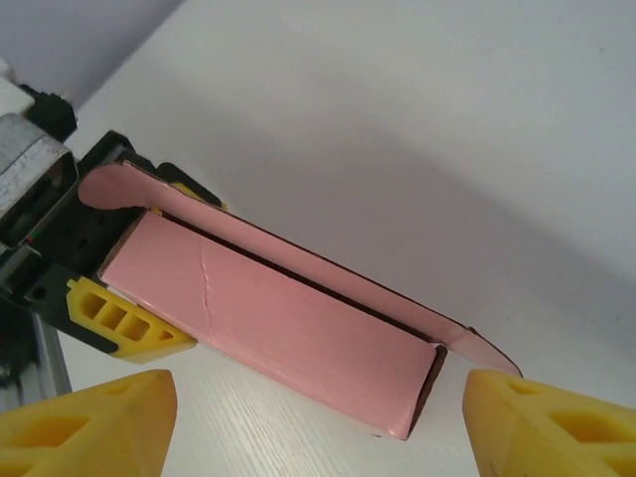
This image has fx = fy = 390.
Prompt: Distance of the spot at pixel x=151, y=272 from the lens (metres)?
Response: Approx. 0.178 meters.

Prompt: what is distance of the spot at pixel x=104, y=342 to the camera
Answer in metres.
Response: Approx. 0.185 meters.

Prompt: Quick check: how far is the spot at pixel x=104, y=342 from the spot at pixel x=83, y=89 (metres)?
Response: Approx. 0.638 meters.

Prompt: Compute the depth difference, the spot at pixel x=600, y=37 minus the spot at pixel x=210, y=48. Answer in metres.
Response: Approx. -0.251 meters.

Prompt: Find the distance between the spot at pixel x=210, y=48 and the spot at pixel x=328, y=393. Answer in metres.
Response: Approx. 0.531 meters.

